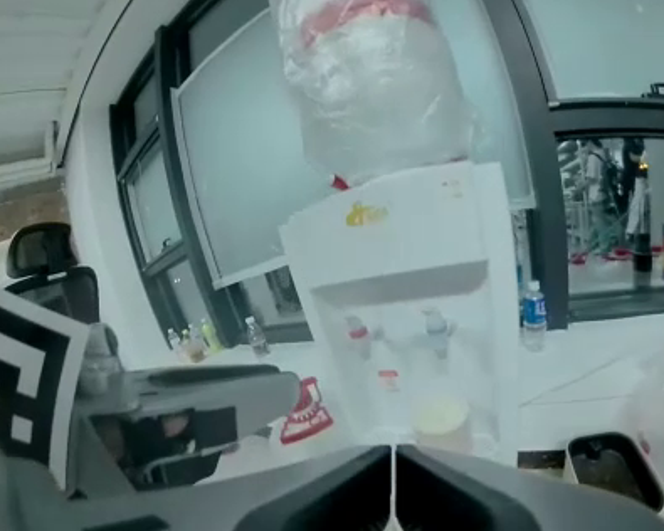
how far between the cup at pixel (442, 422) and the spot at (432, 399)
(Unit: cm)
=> Around 5.7 cm
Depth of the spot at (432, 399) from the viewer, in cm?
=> Around 31.3 cm
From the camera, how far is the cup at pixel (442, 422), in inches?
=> Around 10.1 in
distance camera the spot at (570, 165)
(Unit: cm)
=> Around 63.3 cm
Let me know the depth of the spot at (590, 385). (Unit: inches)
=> Around 14.7 in
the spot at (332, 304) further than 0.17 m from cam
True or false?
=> True
